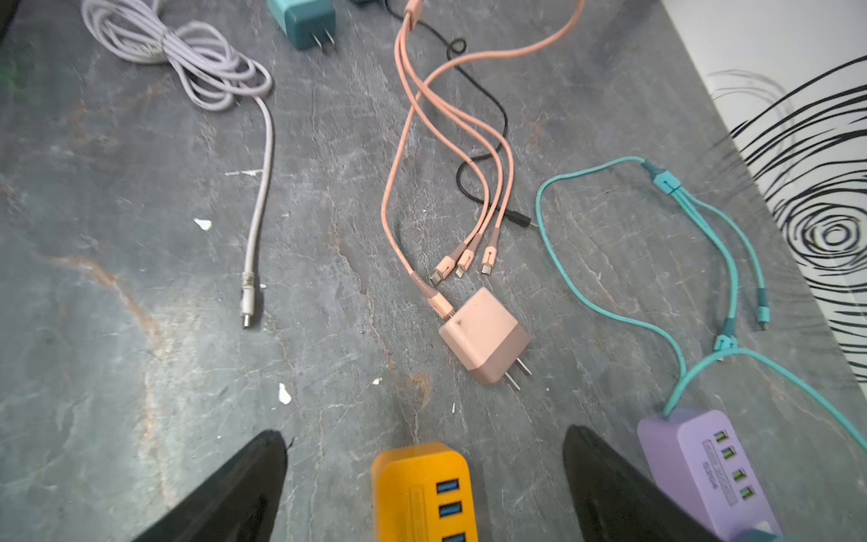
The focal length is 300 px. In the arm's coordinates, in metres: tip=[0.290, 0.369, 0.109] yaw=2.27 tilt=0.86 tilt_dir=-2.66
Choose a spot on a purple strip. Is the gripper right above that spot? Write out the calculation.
Purple strip: at (694, 468)
Going straight down, the gripper lands at: (379, 418)
Offset right in the image ≈ 0.196 m
Offset up in the image ≈ -0.029 m
Image right, in the arm's axes = (cos(yaw), sin(yaw)) = (cos(2.27), sin(2.27)) = (-0.644, 0.765)
Image up, in the arm's axes = (-sin(yaw), cos(yaw)) = (-0.765, -0.644)
Move = offset right · image right + offset up · image up = 0.196 · (-0.644, 0.765) + (-0.029) · (-0.765, -0.644) = (-0.104, 0.169) m
New position = tip + move = (0.290, 0.369) + (-0.104, 0.169) = (0.186, 0.538) m
Distance to move = √((-0.104)² + 0.169²) = 0.198 m
Lined up (within 0.02 m)? 0.198 ≥ 0.02, so no
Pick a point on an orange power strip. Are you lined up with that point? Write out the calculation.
Orange power strip: at (423, 493)
Going straight down, the gripper lands at: (379, 418)
Offset right in the image ≈ 0.020 m
Offset up in the image ≈ -0.031 m
Image right, in the arm's axes = (cos(yaw), sin(yaw)) = (cos(2.27), sin(2.27)) = (-0.644, 0.765)
Image up, in the arm's axes = (-sin(yaw), cos(yaw)) = (-0.765, -0.644)
Move = offset right · image right + offset up · image up = 0.020 · (-0.644, 0.765) + (-0.031) · (-0.765, -0.644) = (0.011, 0.035) m
New position = tip + move = (0.290, 0.369) + (0.011, 0.035) = (0.301, 0.404) m
Distance to move = √(0.011² + 0.035²) = 0.037 m
Lined up (within 0.02 m)? 0.037 ≥ 0.02, so no
